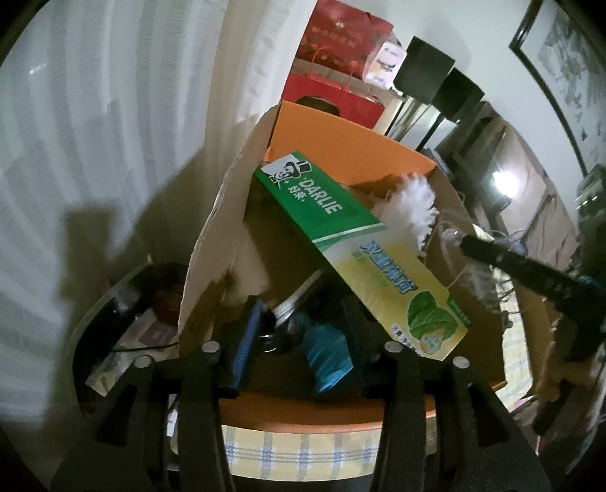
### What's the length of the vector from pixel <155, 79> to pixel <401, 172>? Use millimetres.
Straight line: 331mm.

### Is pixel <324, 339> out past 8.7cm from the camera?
Yes

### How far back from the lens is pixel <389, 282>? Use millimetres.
I'd say 146mm.

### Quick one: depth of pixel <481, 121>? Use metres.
Approximately 0.785m.

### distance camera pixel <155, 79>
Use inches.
Its depth is about 6.5in.

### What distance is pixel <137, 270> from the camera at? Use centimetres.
It's roughly 32.0cm from the lens.

